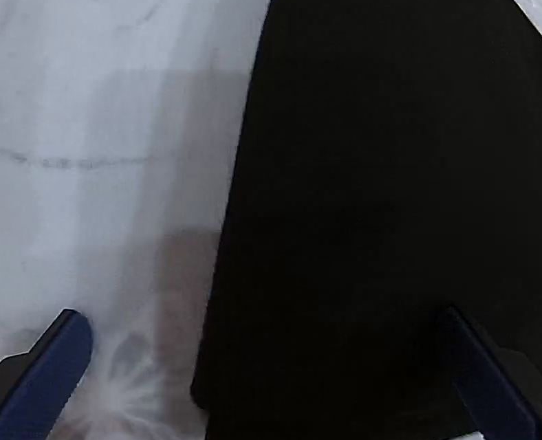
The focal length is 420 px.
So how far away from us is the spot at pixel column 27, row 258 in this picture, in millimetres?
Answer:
Roughly 103 millimetres from the viewpoint.
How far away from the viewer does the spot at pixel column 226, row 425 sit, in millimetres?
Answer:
About 115 millimetres from the camera.
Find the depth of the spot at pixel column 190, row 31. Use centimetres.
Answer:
I'd say 14 centimetres.
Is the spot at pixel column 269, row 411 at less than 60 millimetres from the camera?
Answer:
No.
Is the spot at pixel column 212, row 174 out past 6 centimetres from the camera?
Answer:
Yes.
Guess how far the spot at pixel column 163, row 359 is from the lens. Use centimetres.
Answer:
Maybe 12 centimetres.
